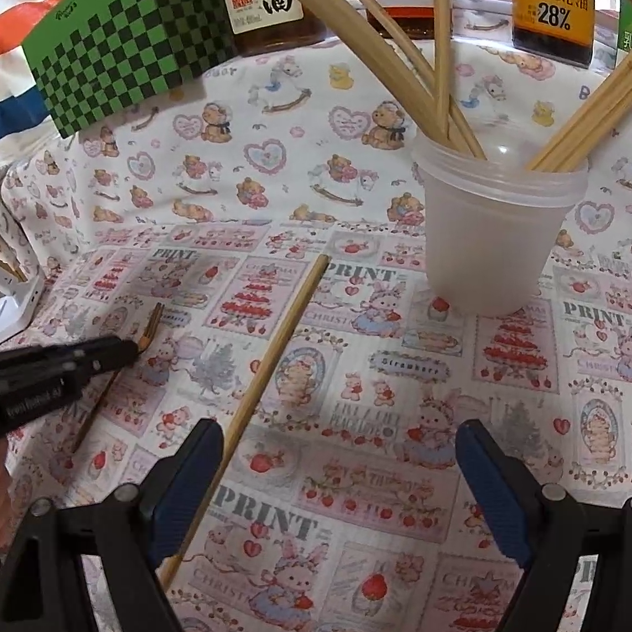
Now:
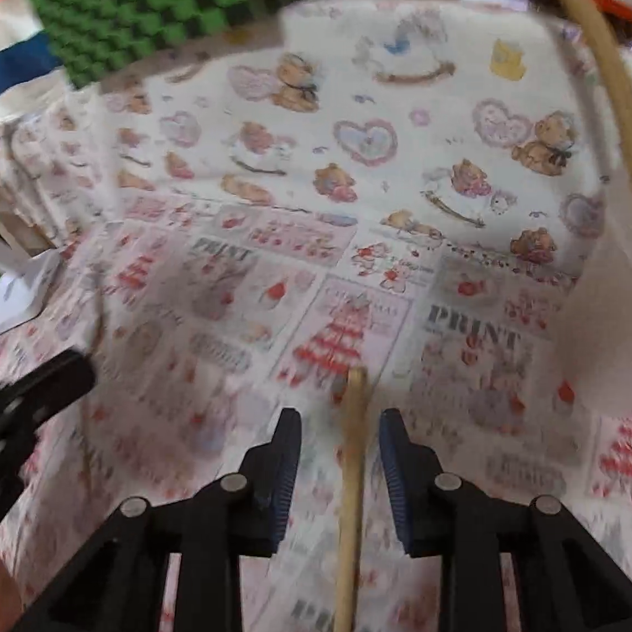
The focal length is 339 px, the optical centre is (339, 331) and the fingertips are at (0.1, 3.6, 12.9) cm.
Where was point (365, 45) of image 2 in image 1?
[254, 89]
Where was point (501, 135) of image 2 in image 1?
[351, 129]
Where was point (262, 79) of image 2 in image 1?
[194, 122]
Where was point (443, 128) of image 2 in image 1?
[313, 135]
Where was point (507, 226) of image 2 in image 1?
[379, 198]
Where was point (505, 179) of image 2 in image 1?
[364, 161]
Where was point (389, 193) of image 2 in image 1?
[289, 192]
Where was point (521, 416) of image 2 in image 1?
[398, 324]
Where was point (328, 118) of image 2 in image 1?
[239, 144]
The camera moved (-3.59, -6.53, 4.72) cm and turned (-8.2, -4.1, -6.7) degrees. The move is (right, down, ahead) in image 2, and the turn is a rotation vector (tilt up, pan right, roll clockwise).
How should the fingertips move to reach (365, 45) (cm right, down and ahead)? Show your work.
Match in image 1: (254, 89)
Lens distortion: too large to triangulate
Depth ≈ 11.6 cm
Right of the camera ≈ 1.2 cm
Down from the camera ≈ -13.4 cm
Offset = (right, down, depth) - fingertips = (1.2, -13.4, 11.6) - (0.1, 3.6, 12.9) = (1.1, -17.0, -1.3) cm
Between the fingers? no
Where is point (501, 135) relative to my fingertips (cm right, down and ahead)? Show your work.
Match in image 1: (351, 129)
Lens distortion: too large to triangulate
Depth ≈ 13.3 cm
Right of the camera ≈ 8.0 cm
Down from the camera ≈ -9.7 cm
Offset = (right, down, depth) - fingertips = (8.0, -9.7, 13.3) - (0.1, 3.6, 12.9) = (7.9, -13.3, 0.4) cm
Between the fingers? no
